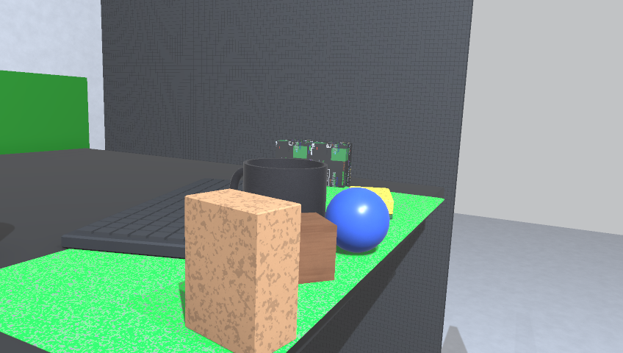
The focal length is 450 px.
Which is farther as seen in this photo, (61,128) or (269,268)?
(61,128)

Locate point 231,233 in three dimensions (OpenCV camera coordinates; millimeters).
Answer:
(-46, 33, 258)

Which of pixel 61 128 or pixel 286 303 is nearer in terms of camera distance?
pixel 286 303

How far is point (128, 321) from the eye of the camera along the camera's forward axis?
0.988ft

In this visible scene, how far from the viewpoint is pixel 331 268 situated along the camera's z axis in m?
0.38

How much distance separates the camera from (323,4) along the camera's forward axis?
3.386 ft

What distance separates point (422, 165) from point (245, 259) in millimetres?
783

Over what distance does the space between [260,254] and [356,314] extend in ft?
2.96

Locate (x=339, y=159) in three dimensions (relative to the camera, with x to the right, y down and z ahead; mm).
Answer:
(52, -30, 827)

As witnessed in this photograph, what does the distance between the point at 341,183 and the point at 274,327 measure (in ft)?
1.89

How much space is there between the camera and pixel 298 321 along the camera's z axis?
31.0 centimetres

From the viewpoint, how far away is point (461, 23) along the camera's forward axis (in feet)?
2.99

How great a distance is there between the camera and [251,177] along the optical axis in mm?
438

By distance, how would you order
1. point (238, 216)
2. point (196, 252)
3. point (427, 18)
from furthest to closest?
point (427, 18), point (196, 252), point (238, 216)

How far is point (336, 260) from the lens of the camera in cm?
43.6

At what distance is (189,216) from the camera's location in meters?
0.28

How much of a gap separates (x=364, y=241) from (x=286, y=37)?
76.7 cm
